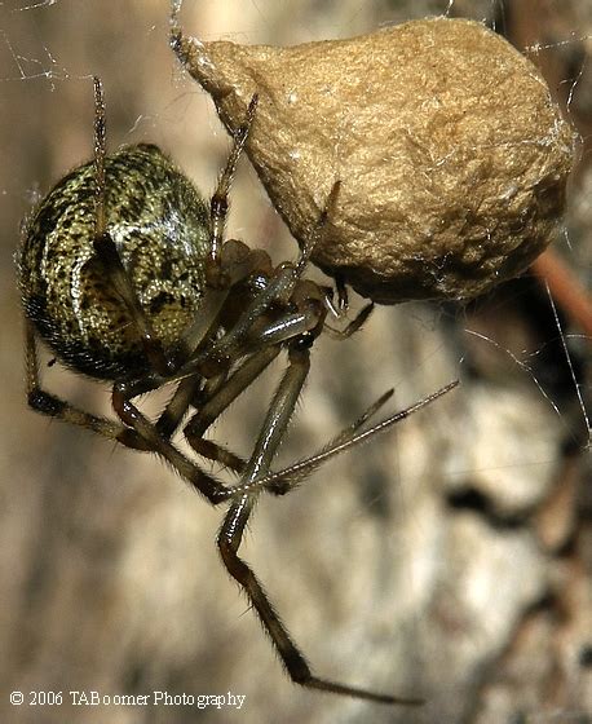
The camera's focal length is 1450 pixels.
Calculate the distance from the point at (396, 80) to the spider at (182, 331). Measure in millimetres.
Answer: Roughly 8 mm.
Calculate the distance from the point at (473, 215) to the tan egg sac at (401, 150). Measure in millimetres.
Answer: Roughly 2 mm.
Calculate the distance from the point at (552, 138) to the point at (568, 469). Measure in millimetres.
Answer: Roughly 17 mm.
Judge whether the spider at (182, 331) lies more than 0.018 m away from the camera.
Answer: yes
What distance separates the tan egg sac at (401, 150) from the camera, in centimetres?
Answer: It's roughly 2.9 cm from the lens.
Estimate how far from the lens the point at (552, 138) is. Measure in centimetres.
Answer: Depth: 2.9 cm.
